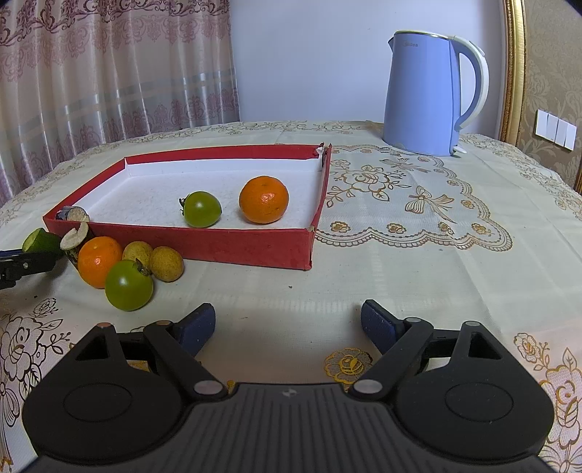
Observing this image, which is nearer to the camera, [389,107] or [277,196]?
[277,196]

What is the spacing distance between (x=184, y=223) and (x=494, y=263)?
0.940 feet

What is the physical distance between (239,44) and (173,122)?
1.696 feet

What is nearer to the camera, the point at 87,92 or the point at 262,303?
the point at 262,303

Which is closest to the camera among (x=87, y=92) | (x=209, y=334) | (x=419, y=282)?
(x=209, y=334)

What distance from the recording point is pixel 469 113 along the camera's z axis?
1.135ft

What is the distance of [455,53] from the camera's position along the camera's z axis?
0.308m

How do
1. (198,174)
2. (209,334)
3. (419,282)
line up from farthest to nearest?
(198,174), (419,282), (209,334)

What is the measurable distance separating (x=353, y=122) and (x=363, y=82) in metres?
0.508

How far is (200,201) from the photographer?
0.226m

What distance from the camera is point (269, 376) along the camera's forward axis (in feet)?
0.412

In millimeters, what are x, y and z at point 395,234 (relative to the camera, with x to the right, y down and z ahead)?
(92, -7, 223)

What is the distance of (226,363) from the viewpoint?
0.434 feet

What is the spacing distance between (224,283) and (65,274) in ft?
0.546

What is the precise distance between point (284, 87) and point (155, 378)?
1.275m

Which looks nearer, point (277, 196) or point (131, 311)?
point (131, 311)

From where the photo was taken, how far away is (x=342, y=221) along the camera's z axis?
0.245m

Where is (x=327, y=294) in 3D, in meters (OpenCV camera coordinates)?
(0.025, 0.034, 0.172)

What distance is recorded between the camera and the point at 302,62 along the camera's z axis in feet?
3.242

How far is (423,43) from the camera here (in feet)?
1.035

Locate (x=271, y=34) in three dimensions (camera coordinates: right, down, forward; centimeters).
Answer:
(-7.4, -93.6, 96.2)

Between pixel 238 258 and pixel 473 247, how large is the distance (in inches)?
7.89

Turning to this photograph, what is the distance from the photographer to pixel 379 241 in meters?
0.216
